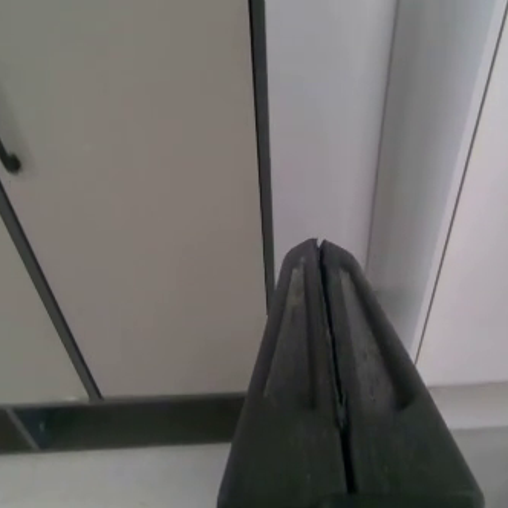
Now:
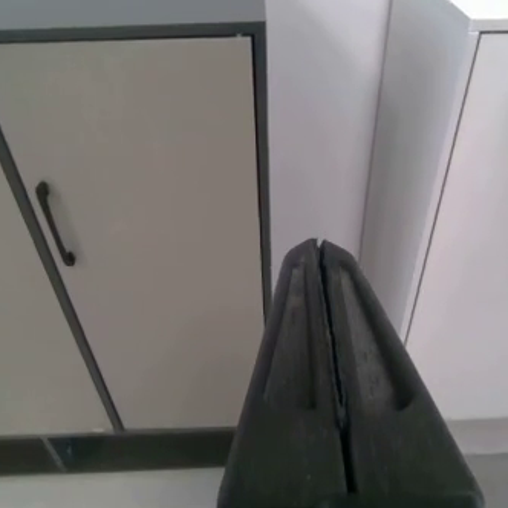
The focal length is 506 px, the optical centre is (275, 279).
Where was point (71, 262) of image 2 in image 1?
[15, 169]
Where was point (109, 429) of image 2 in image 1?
[84, 397]
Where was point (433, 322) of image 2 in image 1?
[473, 253]
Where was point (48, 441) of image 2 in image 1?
[13, 413]
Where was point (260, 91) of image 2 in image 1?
out of view
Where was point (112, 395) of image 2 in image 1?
[84, 354]
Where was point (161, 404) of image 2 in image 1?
[143, 365]
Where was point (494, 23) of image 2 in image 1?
out of view
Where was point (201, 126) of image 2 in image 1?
out of view
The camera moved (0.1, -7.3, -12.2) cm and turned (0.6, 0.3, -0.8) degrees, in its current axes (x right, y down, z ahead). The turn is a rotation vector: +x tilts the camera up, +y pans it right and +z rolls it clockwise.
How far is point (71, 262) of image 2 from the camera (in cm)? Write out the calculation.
Match in image 1: (15, 169)
Lens distortion: small
Without the rotation = (15, 169) rotated by (-0.6, -0.3, 0.8) degrees = (14, 171)
Disparity in y = 171 - 262 = -91 px
Pixels from centre = 171 - 279 = -108 px
Depth = (focal length · move down - pixels from centre · move ahead) / disparity = (506 · (-7.3) - (-108) · (-12.2)) / (-91) = (-3693.8 - 1317.6) / (-91) = -5011.4 / (-91) = 55.1 cm
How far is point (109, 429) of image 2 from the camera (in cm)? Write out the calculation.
Match in image 1: (84, 397)
Lens distortion: small
Without the rotation = (84, 397) rotated by (-0.6, -0.3, 0.8) degrees = (79, 400)
Disparity in x = 79 - 109 = -30 px
Pixels from centre = 79 - 275 = -196 px
Depth = (focal length · move right - pixels from centre · move ahead) / disparity = (506 · 0.1 - (-196) · (-12.2)) / (-30) = (50.6 - 2391.2) / (-30) = -2340.6 / (-30) = 78.0 cm
